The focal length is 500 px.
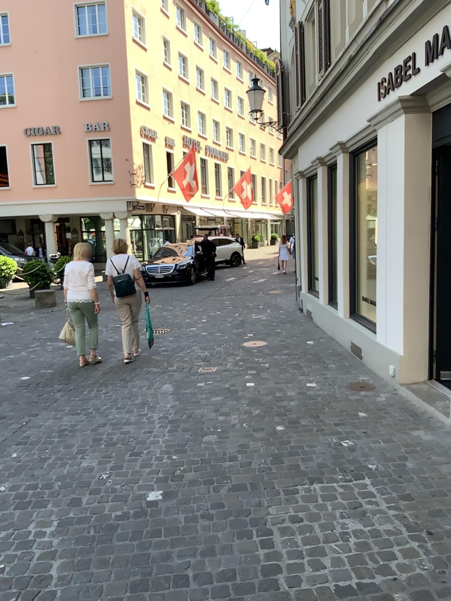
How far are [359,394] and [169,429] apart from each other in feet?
5.90

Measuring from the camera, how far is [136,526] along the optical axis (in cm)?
280

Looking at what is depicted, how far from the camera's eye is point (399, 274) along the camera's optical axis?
4.74 metres

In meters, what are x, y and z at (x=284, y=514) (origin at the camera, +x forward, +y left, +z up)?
(2.80, -0.32, -1.20)

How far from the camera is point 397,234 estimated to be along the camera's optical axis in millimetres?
4750

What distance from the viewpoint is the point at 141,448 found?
381 centimetres

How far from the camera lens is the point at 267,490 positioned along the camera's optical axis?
10.1 ft

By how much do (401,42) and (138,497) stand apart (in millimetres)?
4141

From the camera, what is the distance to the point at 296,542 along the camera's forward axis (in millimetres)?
2549

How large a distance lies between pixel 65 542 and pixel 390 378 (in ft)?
11.2

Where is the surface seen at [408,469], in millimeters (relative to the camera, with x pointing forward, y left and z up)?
(3203, -1160, -1088)

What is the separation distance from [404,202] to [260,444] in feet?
8.33

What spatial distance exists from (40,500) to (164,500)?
80 cm

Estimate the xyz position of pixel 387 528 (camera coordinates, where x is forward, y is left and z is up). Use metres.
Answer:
(2.61, -0.84, -1.19)

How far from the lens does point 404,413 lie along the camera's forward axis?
414 centimetres

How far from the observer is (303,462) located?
3404 millimetres

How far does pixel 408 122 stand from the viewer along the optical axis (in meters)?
4.45
